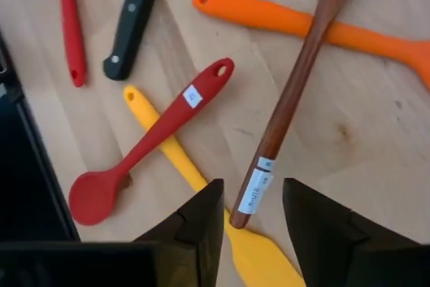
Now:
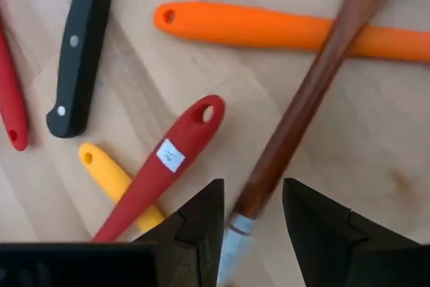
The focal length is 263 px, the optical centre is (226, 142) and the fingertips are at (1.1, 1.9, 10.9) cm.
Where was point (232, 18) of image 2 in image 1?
[248, 6]
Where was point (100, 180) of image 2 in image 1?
[137, 113]
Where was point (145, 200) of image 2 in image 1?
[168, 130]
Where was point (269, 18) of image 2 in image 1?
[272, 9]
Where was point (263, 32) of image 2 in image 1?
[267, 19]
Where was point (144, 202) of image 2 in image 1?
[168, 130]
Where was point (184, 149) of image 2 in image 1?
[202, 92]
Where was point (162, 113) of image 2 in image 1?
[188, 69]
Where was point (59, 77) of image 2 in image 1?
[117, 34]
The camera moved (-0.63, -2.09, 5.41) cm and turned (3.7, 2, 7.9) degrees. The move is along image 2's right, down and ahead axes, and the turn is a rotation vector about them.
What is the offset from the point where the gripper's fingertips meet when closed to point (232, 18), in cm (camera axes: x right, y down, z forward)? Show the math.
In image 1: (248, 6)
Lens distortion: small
With the camera's turn undone = (248, 6) rotated by (-3.7, -2, -7.9) degrees = (221, 26)
Parallax in x = 221 - 232 = -11 px
Pixels from centre = 221 - 226 = -5 px
Depth = (focal length * move right - pixels from centre * move ahead) / parallax = (263 * (-0.63) - (-5) * 5.41) / (-11) = (-165.69 - (-27.05)) / (-11) = -138.64 / (-11) = 12.6 cm
Right of the camera = (x - centre x) * depth / focal length = (232 - 226) * 12.6 / 263 = 0.3 cm
Down from the camera = (y - centre y) * depth / focal length = (18 - 142) * 12.6 / 263 = -5.9 cm
From the fingertips = (right, down, depth) - fingertips = (0.3, -5.9, 12.6) - (1.1, 1.9, 10.9) = (-0.8, -7.8, 1.7) cm
Between the fingers? no
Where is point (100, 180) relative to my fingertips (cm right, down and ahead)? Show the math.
In image 1: (137, 113)
Lens distortion: small
With the camera's turn undone = (137, 113) rotated by (-3.7, -2, -7.9) degrees = (125, 143)
Parallax in y = 143 - 180 = -37 px
Pixels from centre = 143 - 142 = 1 px
Depth = (focal length * move down - pixels from centre * move ahead) / parallax = (263 * (-2.09) - 1 * 5.41) / (-37) = (-549.67 - 5.41) / (-37) = -555.08 / (-37) = 15.0 cm
Right of the camera = (x - centre x) * depth / focal length = (100 - 226) * 15.0 / 263 = -7.2 cm
Down from the camera = (y - centre y) * depth / focal length = (180 - 142) * 15.0 / 263 = 2.2 cm
From the fingertips = (right, down, depth) - fingertips = (-7.2, 2.2, 15.0) - (1.1, 1.9, 10.9) = (-8.3, 0.3, 4.1) cm
Between the fingers? no
